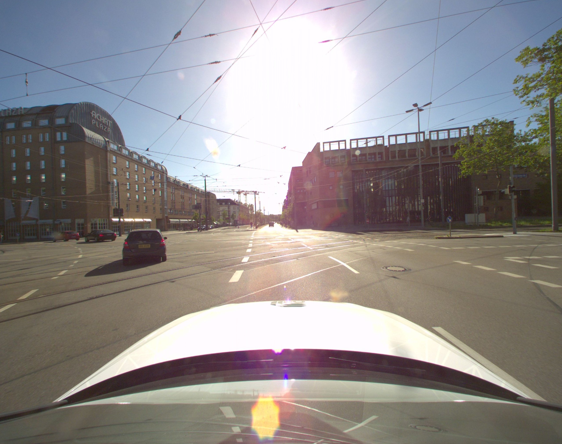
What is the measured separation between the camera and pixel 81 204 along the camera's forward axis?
43686 mm

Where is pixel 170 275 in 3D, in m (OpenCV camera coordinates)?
(-3.55, 1.72, 6.94)

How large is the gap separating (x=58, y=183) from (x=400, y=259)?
6237cm

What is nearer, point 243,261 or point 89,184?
point 243,261

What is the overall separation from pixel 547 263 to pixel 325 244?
9004mm

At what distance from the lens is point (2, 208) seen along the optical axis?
45.8 metres

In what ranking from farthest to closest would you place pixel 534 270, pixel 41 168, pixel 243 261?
pixel 41 168 > pixel 243 261 > pixel 534 270

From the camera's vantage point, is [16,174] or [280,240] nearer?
[280,240]

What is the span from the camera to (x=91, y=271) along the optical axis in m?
8.44

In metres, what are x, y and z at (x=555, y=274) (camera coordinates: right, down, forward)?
(6.92, 1.29, 5.21)

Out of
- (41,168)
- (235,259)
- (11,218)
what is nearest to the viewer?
(235,259)

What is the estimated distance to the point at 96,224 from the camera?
151 feet

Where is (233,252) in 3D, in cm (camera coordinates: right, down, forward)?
(-257, 165, 1166)

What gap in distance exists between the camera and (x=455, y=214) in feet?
141

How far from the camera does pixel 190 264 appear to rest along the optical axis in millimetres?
8878

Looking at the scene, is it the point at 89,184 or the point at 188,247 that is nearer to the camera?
the point at 188,247

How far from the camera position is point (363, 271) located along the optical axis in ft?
19.6

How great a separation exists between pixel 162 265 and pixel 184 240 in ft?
51.7

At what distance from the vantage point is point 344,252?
9.85 m

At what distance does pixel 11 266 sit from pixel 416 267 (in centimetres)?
1729

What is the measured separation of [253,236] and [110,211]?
144 ft

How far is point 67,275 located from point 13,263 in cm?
753

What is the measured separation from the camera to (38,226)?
44.8 metres
